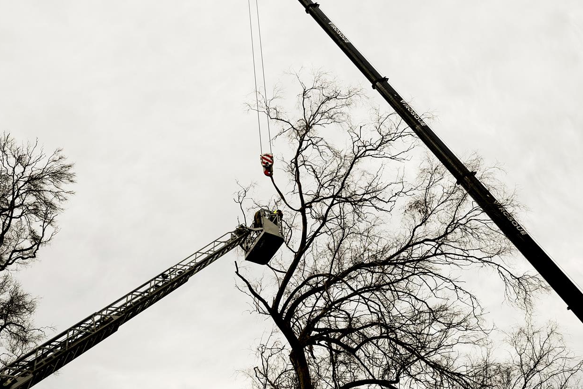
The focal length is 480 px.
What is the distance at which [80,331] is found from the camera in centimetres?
1212

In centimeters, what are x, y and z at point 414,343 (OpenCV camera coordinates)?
(288, 349, 1123)

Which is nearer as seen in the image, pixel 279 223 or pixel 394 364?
pixel 394 364

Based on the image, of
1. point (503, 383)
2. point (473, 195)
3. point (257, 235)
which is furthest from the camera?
point (257, 235)

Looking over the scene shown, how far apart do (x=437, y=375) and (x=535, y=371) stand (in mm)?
1949

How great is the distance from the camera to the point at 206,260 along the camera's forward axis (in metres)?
15.4

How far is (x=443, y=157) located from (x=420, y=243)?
7.77ft

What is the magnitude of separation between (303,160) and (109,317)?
22.6 ft

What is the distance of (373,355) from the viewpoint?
37.5 ft

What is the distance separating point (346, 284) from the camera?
1243 centimetres

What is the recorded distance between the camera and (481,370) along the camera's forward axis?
411 inches

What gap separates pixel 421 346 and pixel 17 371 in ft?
31.6

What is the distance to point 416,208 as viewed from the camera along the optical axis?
1297cm

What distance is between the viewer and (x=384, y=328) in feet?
38.1

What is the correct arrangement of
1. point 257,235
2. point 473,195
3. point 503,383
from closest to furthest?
point 503,383 < point 473,195 < point 257,235

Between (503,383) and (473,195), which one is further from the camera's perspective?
(473,195)

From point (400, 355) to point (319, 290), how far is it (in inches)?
102

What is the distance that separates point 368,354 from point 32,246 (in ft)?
34.3

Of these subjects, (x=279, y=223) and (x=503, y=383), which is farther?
(x=279, y=223)

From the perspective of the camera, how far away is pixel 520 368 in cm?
1003

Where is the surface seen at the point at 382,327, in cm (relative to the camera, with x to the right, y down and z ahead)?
(222, 327, 1166)

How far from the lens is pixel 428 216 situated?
42.1ft

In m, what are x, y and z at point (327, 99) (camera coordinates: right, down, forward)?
(1.00, -2.68, 14.01)
